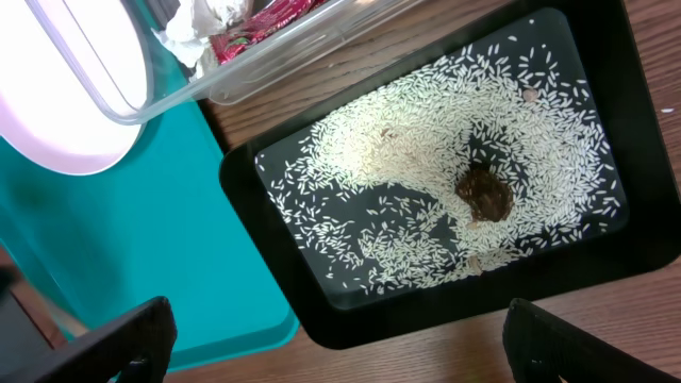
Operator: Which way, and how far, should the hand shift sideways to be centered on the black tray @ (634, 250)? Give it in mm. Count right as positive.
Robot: 210
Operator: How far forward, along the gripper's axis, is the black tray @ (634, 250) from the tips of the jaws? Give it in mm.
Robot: 132
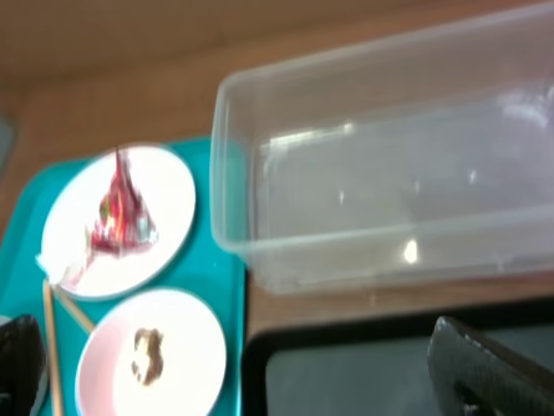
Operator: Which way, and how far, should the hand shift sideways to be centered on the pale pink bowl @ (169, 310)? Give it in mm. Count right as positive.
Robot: -57
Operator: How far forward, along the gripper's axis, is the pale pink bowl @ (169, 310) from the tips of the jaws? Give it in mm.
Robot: 201
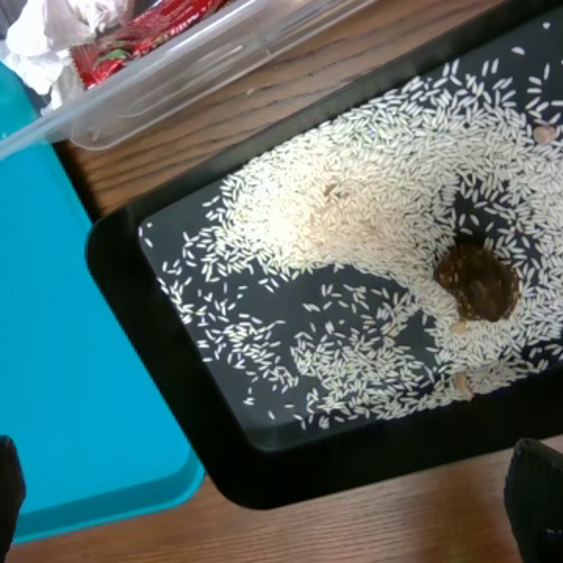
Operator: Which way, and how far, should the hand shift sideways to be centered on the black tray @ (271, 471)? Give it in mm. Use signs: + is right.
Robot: 5
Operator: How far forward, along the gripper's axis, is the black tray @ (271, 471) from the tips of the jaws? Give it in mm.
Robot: 163
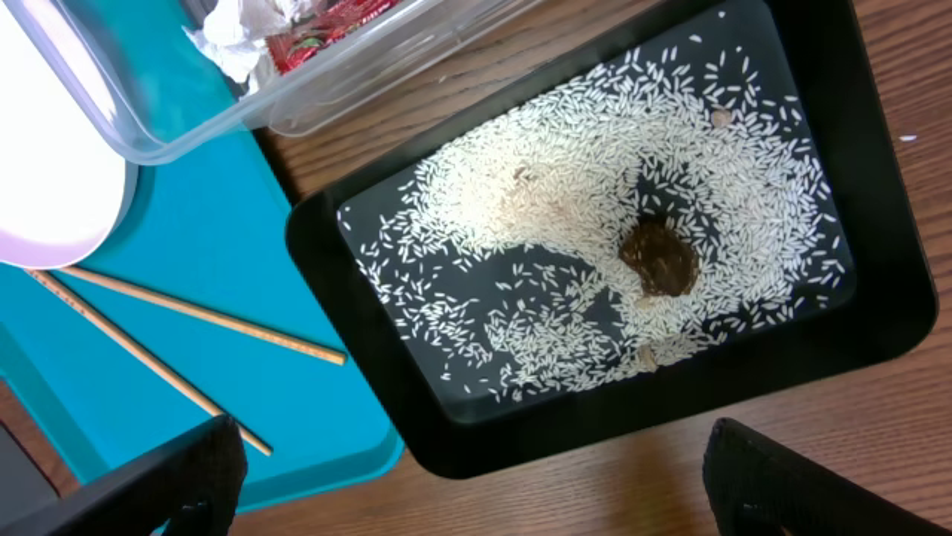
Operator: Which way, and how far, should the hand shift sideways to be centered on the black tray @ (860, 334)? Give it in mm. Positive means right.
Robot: 199
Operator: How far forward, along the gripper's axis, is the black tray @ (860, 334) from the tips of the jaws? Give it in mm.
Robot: 139
